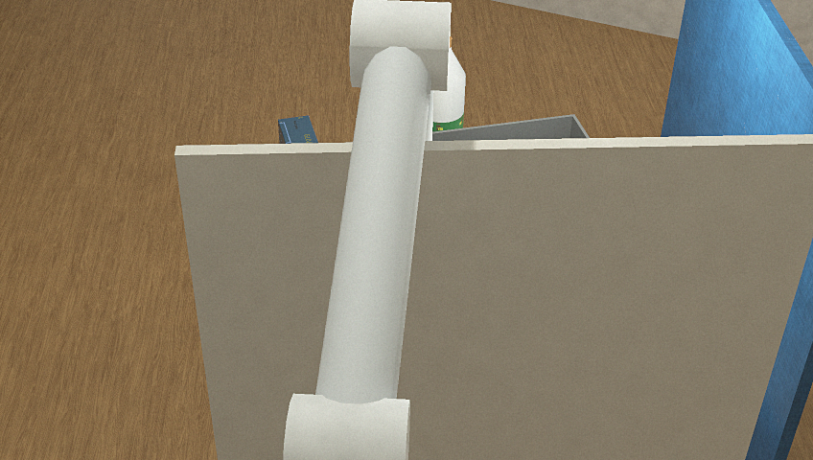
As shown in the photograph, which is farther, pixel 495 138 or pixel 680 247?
pixel 495 138

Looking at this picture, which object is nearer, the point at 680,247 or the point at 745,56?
the point at 680,247

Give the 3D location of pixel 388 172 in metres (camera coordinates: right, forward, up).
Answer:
(-0.018, 1.177, 0.059)

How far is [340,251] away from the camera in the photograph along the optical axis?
45.33 inches

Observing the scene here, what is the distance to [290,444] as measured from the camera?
1.022m

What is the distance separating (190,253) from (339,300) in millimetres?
366

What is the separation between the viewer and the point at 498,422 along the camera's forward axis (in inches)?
64.59

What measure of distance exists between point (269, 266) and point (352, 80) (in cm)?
28.5

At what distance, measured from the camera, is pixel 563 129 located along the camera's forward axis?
7.064 feet

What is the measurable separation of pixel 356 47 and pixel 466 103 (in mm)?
2962

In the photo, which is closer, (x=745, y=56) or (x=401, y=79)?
(x=401, y=79)

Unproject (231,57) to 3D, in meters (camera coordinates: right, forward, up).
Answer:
(-0.686, 4.444, 0.678)

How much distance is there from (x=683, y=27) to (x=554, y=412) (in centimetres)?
88.2

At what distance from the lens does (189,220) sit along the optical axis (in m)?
1.383

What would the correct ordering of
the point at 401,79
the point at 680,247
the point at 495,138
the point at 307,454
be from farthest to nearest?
the point at 495,138
the point at 680,247
the point at 401,79
the point at 307,454

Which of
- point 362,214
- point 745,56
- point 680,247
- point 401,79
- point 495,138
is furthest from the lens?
point 495,138

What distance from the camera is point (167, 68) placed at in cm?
437.1

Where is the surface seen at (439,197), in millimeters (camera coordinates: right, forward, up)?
(40, 1380, 39)

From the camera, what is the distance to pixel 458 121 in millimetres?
2159

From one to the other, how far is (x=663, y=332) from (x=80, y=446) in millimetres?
1857

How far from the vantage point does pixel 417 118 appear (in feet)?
4.031

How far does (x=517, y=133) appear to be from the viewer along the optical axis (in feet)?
6.998

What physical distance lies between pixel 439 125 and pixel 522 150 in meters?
0.815
